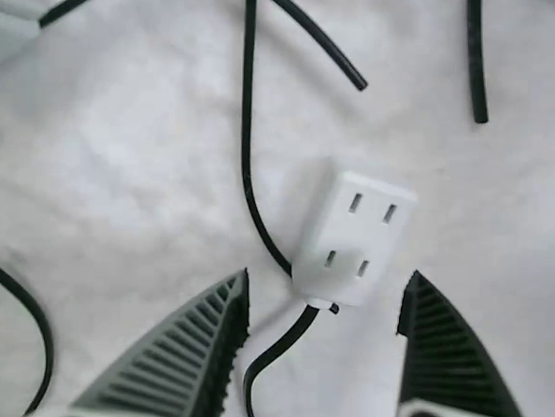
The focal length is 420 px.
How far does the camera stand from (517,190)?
0.497 feet

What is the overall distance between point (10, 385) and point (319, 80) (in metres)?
0.190

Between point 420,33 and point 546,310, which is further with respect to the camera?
point 546,310

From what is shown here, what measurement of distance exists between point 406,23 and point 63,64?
97 millimetres

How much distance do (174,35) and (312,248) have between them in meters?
0.080

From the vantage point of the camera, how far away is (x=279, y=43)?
0.392ft

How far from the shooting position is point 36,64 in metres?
0.118

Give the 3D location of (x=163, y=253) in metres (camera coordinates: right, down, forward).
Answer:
(-0.042, 0.017, 0.156)

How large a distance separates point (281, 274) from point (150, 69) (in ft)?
0.286

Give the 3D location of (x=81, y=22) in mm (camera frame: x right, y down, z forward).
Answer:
(-53, -50, 113)

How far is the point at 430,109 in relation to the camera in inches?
5.25

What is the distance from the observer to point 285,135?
0.441 ft

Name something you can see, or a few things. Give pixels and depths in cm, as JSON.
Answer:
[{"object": "white two-outlet block", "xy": [353, 239], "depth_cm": 14.6}]

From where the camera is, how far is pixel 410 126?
0.136 metres

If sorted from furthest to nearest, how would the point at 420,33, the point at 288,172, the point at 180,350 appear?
the point at 288,172 → the point at 420,33 → the point at 180,350

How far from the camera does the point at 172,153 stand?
13.5 centimetres

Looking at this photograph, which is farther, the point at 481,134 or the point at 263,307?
the point at 263,307

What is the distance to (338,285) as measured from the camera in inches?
6.13
